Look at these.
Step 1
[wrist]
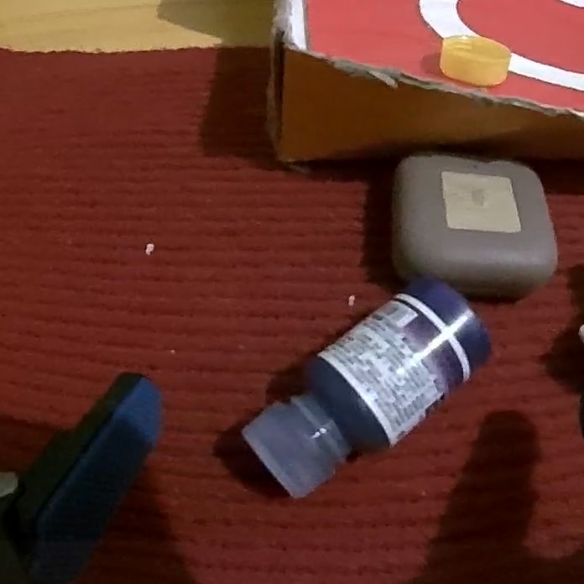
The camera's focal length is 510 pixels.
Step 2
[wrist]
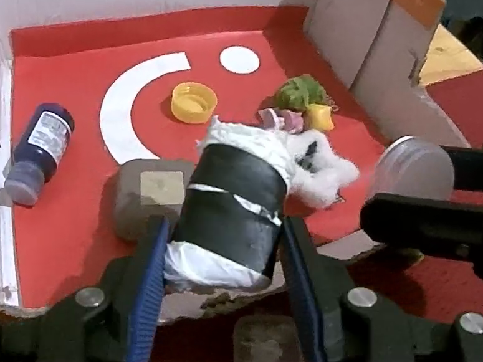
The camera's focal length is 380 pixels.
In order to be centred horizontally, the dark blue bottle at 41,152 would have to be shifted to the right.
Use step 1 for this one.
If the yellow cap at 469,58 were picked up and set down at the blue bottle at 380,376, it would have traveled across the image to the left.
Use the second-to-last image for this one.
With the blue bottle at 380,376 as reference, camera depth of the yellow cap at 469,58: farther.
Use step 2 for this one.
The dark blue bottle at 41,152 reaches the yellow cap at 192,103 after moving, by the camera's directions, 7 centimetres right, 3 centimetres up and 7 centimetres forward.
